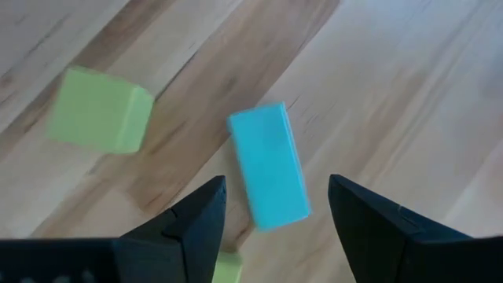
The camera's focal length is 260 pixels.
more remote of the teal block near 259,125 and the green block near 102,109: the teal block
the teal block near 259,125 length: 2.4 in
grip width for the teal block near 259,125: 1.2 in
